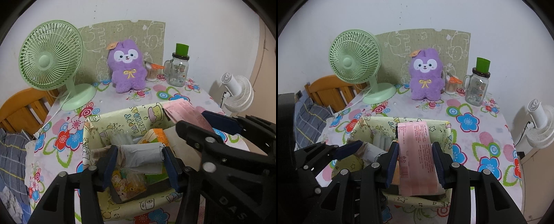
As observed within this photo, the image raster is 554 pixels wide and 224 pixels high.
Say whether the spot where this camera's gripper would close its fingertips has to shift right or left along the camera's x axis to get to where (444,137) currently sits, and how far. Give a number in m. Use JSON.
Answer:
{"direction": "right", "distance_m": 0.054}

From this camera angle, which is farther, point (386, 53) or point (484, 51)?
point (386, 53)

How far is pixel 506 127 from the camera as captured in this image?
284 mm

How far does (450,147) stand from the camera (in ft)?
0.518

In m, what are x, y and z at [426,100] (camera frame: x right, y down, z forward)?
(0.047, -0.072, 0.421)

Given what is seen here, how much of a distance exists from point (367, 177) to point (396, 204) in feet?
0.267

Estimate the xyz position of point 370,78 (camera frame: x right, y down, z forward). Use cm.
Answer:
(-16.8, -14.8, 35.2)

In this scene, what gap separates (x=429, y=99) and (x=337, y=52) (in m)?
0.397

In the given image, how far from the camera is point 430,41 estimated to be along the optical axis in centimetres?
36.8

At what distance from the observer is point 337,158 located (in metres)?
0.111

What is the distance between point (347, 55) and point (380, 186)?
36.2 cm

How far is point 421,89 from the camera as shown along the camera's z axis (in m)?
0.389

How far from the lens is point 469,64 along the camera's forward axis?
393 mm

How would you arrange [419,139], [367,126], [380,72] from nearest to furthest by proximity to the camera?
[419,139]
[367,126]
[380,72]

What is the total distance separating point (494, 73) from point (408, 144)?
0.533 m

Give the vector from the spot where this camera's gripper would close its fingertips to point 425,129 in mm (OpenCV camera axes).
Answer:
(12, -22, 4)

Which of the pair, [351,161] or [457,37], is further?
[457,37]

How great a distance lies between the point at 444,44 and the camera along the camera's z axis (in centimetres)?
36.2

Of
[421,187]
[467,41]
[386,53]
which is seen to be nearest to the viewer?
[421,187]

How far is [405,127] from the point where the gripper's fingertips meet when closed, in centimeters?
2.8

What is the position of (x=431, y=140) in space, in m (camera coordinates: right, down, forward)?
(0.038, 0.051, 0.235)

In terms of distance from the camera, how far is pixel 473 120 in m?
0.326

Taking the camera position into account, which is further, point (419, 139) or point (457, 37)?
point (457, 37)

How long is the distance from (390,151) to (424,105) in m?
0.314

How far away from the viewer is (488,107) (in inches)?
14.58

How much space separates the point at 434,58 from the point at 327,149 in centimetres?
43.4

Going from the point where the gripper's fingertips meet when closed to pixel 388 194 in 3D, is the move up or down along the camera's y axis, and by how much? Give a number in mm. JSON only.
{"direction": "down", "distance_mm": 73}
